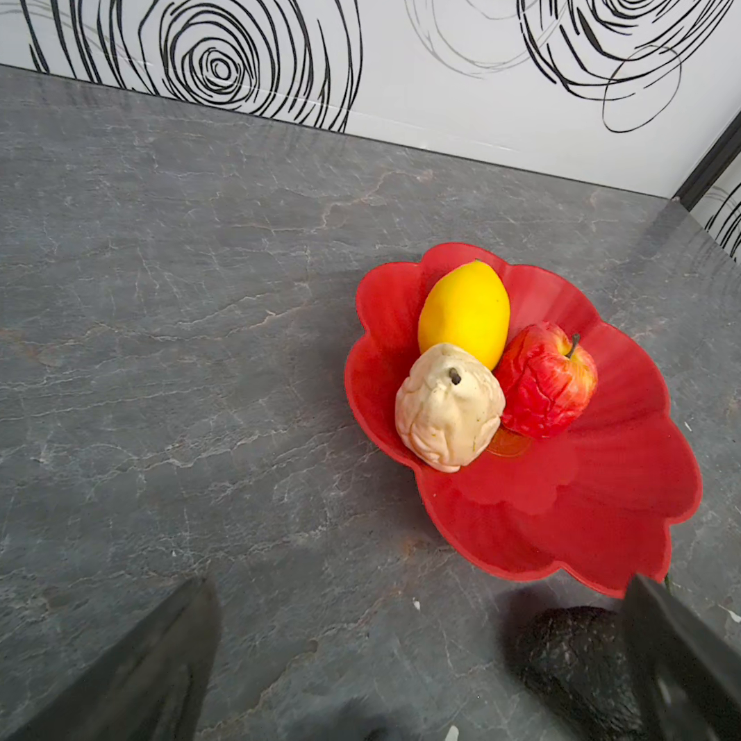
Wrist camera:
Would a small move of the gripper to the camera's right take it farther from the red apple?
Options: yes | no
no

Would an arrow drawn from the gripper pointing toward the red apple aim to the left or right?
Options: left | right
right

